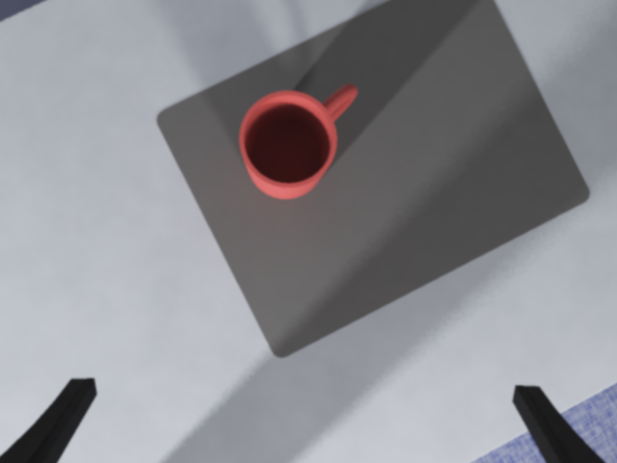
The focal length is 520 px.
Please tell me the depth of the surface at (197, 212) as seen from the camera. Tell me briefly. Answer: Roughly 43.8 cm.
What's the z-distance of the mug at (291, 139) from the camera? Tell me briefly. Answer: About 43.9 cm from the camera.
Please report the distance between the lens and the surface at (277, 219). Tell me briefly. Answer: 44.1 cm from the camera.
Checking: how far is the surface at (388, 49) from my camera right now? Tell me briefly. Answer: Estimated at 44.9 cm.
Distance of the surface at (197, 212) relative to the mug at (291, 139)? Answer in a sentence. Answer: It comes to 10.1 cm.
